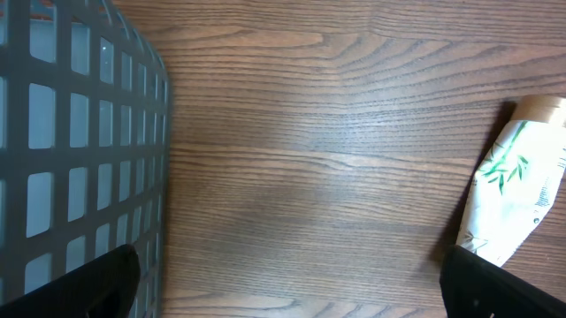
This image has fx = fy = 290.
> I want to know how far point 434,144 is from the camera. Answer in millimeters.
Roughly 301 millimeters.
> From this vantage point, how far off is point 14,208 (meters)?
The camera is 0.11 meters from point 14,208.
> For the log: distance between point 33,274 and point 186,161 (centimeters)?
About 20 centimeters apart.
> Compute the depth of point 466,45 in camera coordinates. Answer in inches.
12 inches from the camera.
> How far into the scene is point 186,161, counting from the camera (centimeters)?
Estimated at 31 centimeters.
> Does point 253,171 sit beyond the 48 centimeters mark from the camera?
no
